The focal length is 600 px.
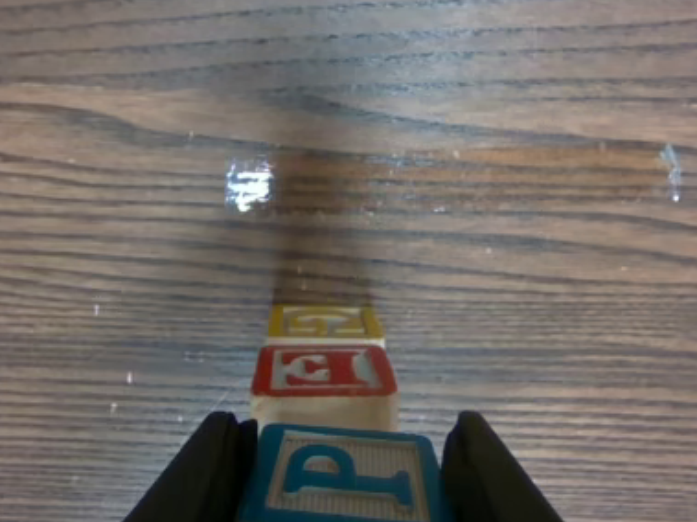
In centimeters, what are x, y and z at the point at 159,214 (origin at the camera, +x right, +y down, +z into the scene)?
(-5.4, -1.3, 16.9)

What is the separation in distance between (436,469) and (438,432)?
10.3 cm

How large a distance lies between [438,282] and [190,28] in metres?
0.100

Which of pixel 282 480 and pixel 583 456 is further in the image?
pixel 583 456

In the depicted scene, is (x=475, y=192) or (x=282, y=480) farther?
(x=475, y=192)

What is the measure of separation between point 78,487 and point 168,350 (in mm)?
54

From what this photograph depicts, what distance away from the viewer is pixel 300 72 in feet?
0.536

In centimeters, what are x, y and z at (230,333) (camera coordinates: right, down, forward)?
(-3.5, 2.1, 17.7)

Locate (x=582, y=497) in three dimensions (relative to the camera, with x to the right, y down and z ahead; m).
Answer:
(0.075, 0.076, 0.195)

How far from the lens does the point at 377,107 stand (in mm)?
167

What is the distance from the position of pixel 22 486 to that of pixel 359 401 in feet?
0.422

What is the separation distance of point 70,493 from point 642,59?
214mm

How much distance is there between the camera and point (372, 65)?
16.4 cm

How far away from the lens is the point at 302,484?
84 mm

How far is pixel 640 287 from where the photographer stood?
0.182m

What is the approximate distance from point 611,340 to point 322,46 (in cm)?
12.3

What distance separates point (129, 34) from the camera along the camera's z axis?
0.520ft

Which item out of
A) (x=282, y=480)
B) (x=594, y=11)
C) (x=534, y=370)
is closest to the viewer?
(x=282, y=480)

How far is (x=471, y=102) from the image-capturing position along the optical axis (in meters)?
0.168

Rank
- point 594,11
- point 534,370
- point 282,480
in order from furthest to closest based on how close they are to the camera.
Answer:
point 534,370 → point 594,11 → point 282,480

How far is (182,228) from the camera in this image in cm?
17.0

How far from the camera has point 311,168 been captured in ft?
0.554
